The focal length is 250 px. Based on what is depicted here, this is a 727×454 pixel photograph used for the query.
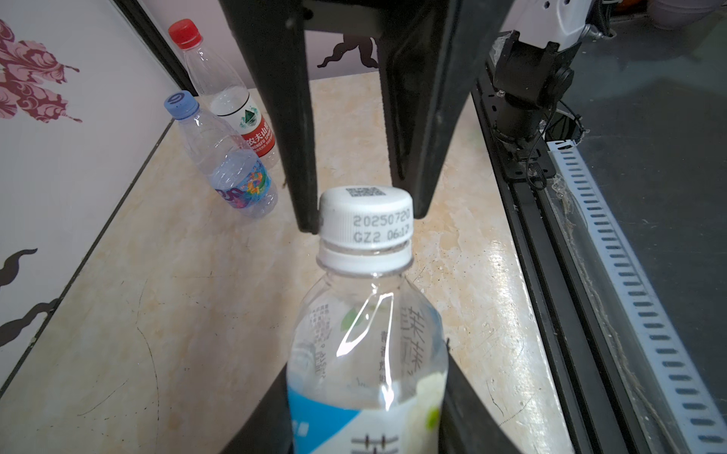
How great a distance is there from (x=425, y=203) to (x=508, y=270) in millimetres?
299

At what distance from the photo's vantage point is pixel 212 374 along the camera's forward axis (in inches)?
12.93

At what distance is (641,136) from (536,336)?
35.8 cm

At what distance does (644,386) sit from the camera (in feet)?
0.831

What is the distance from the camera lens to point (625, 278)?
11.84 inches

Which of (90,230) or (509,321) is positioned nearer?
(509,321)

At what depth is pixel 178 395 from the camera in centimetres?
32.3

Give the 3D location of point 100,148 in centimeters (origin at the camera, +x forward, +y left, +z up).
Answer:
(51.7, 53.4, 15.0)

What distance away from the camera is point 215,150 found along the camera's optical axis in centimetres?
32.8

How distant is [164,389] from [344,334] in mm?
389

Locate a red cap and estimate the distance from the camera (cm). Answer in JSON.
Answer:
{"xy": [184, 32], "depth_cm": 30.5}

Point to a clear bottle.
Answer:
[365,346]

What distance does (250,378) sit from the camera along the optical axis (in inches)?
12.56

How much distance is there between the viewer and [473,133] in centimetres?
44.9

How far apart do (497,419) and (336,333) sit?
283 millimetres

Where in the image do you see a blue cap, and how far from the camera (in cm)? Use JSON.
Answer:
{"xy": [180, 103], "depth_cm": 28.6}

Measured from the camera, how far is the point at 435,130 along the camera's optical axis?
0.074 metres

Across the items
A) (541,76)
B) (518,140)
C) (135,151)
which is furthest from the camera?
(135,151)

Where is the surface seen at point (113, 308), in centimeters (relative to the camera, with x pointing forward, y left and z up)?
(39.8, 38.1, -11.6)

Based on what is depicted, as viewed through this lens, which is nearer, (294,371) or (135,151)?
(294,371)
